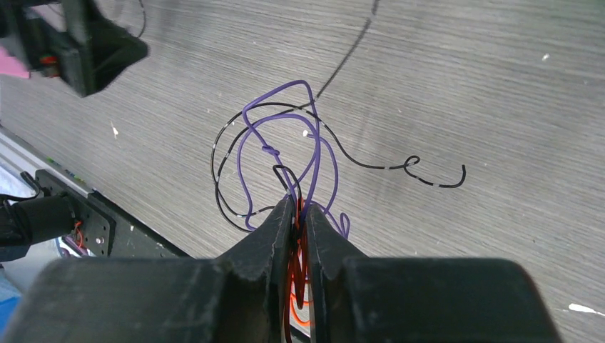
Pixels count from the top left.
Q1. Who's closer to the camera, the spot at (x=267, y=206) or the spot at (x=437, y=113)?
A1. spot at (x=437, y=113)

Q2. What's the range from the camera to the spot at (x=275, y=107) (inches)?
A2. 11.1

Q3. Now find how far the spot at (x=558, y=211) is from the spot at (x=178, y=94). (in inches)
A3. 13.8

